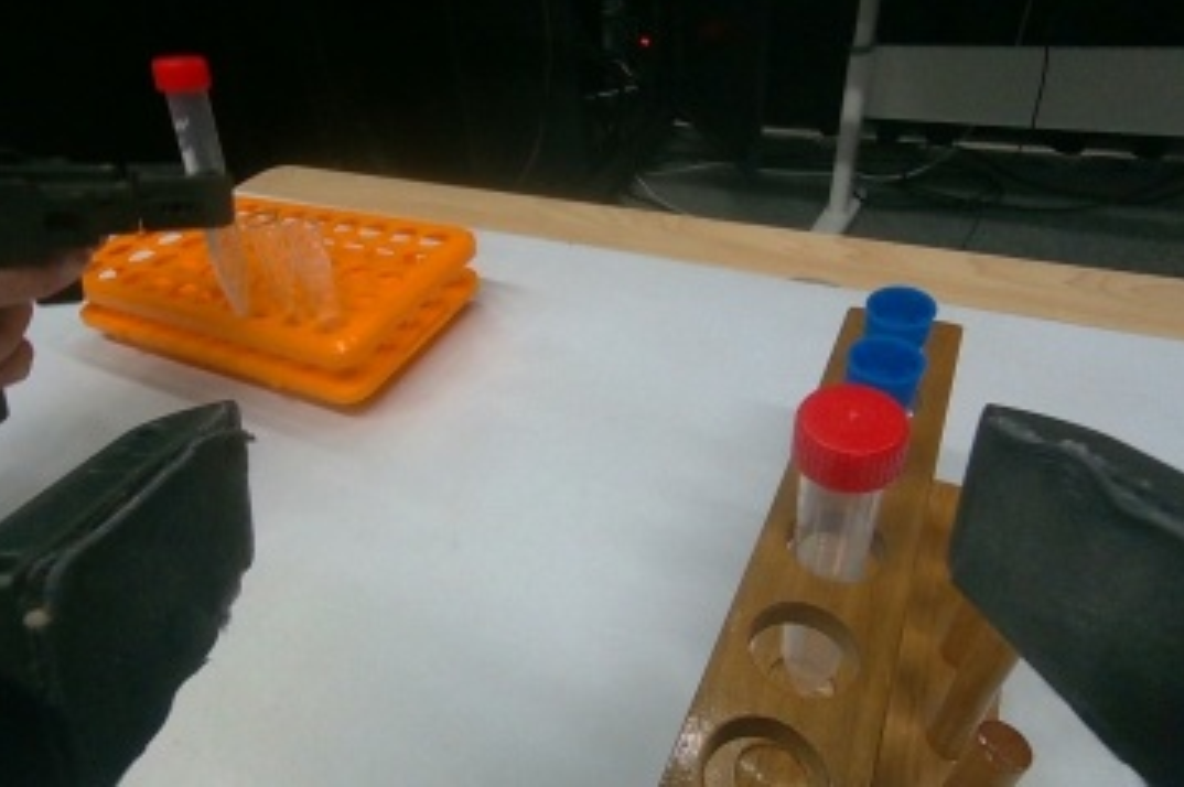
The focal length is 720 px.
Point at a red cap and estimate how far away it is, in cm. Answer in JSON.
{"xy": [848, 424], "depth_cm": 13.8}
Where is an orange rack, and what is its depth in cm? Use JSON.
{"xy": [157, 309], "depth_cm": 39.9}
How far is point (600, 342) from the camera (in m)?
0.39
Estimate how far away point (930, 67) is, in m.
1.44
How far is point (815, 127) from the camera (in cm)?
203.1
